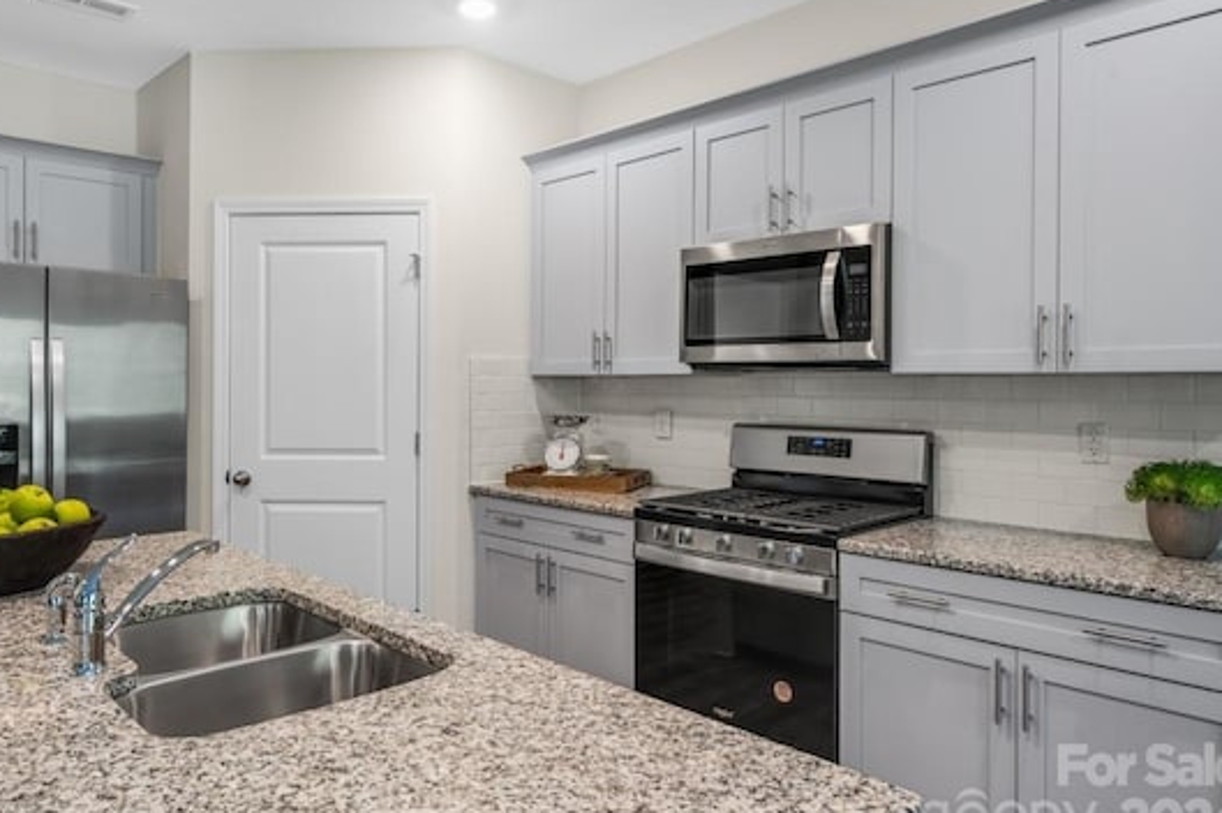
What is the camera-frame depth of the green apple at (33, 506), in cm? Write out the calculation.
Edges: (8, 505), (54, 505)
True size across the view ≈ 8.7 cm
Size in the image = 54 - 8 = 46 px
Focal length ≈ 880 px
Distance from the camera = focal length * true size / size in the image = 880 * 8.7 / 46 = 166.4 cm
